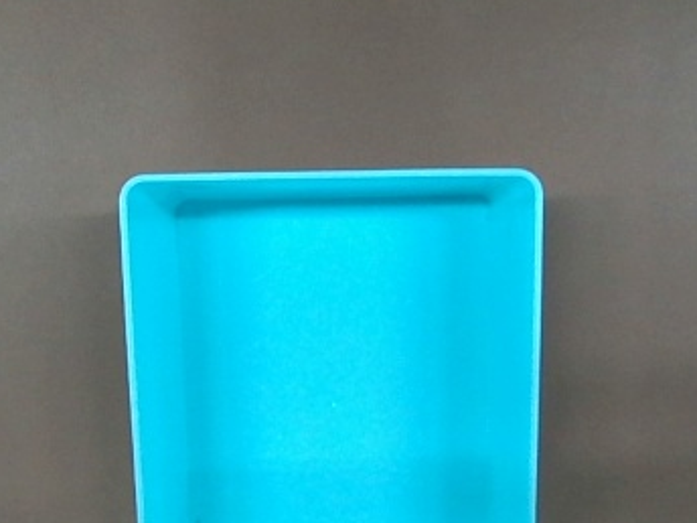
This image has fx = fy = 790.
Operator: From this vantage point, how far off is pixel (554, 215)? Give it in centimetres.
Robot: 54.1 cm
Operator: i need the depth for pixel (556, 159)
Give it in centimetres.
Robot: 54.0 cm
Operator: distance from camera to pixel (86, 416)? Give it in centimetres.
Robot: 54.3 cm
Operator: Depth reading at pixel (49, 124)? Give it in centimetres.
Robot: 53.8 cm
